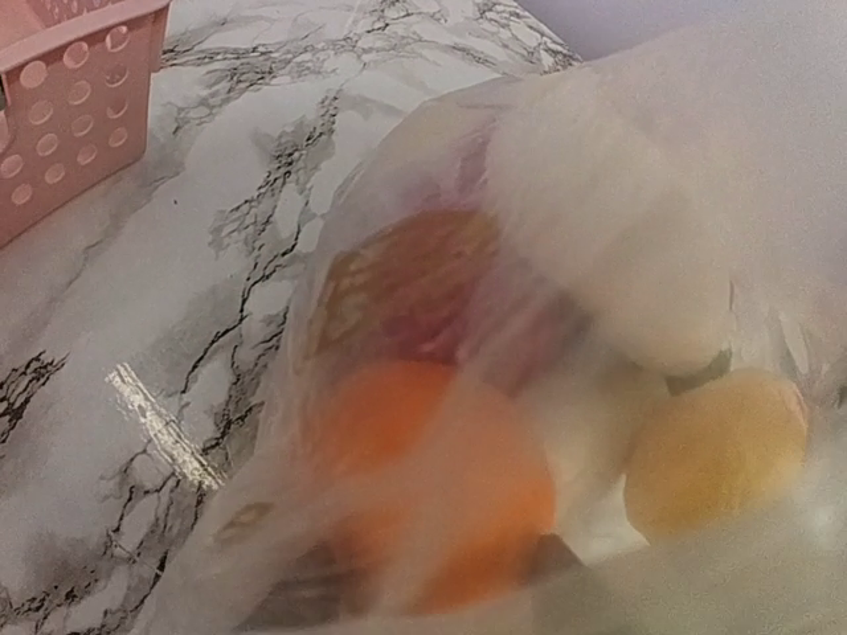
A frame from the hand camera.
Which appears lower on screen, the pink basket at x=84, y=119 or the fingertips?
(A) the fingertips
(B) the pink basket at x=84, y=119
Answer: A
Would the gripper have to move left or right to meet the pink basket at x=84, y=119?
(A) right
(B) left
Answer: B
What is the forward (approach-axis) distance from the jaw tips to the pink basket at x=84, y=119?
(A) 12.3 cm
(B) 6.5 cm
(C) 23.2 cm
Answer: B
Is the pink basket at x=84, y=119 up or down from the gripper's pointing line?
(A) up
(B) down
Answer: A
